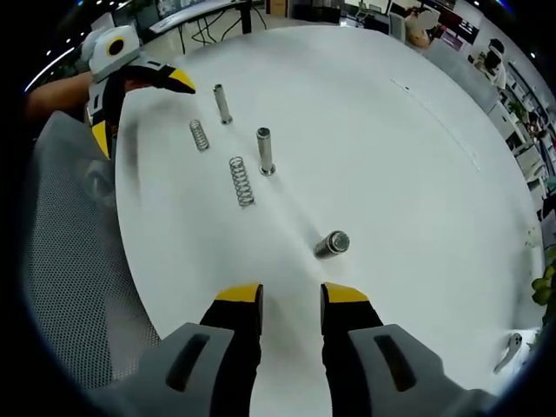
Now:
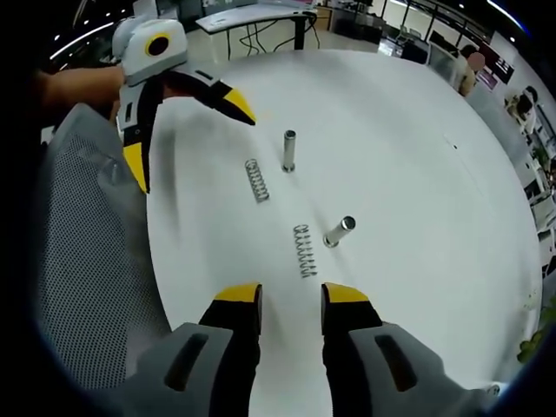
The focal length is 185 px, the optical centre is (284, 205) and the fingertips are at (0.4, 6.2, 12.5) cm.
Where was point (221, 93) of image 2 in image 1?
[167, 74]
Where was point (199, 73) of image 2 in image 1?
[150, 63]
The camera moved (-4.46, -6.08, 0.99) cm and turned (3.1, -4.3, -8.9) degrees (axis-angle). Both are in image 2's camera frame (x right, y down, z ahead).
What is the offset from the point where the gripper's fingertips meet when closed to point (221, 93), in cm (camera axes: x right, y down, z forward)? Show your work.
In image 1: (167, 74)
Lens distortion: too large to triangulate
Estimated depth ≈ 16.5 cm
Right of the camera ≈ -6.8 cm
Down from the camera ≈ -12.1 cm
From the fingertips = (right, down, depth) − fingertips = (-6.8, -12.1, 16.5) − (0.4, 6.2, 12.5) = (-7.2, -18.3, 4.0) cm
Between the fingers? no
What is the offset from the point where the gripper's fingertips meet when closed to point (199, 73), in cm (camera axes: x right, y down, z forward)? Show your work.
In image 1: (150, 63)
Lens distortion: too large to triangulate
Estimated depth ≈ 15.3 cm
Right of the camera ≈ -9.7 cm
Down from the camera ≈ -14.9 cm
From the fingertips = (right, down, depth) − fingertips = (-9.7, -14.9, 15.3) − (0.4, 6.2, 12.5) = (-10.1, -21.1, 2.8) cm
Between the fingers? no
